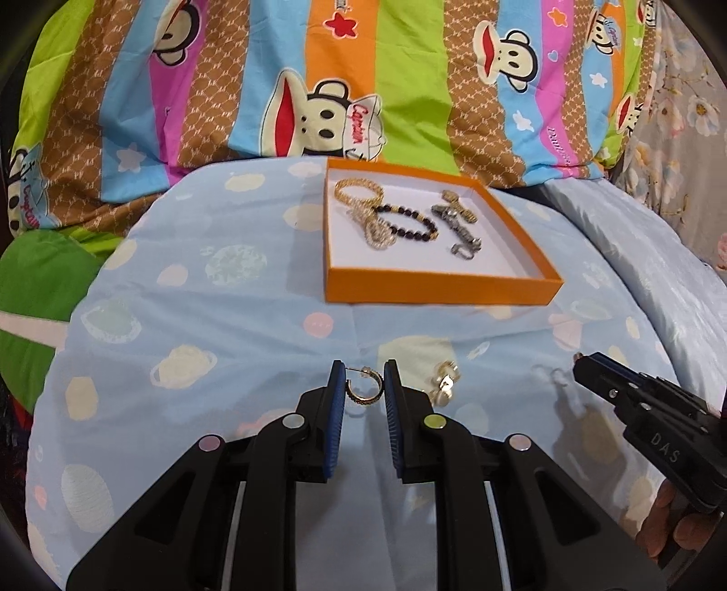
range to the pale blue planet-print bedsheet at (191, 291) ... 7.2 in
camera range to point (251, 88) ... 14.2 in
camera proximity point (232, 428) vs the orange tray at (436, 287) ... Point (232, 428)
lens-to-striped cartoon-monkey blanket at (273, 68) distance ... 13.3 in
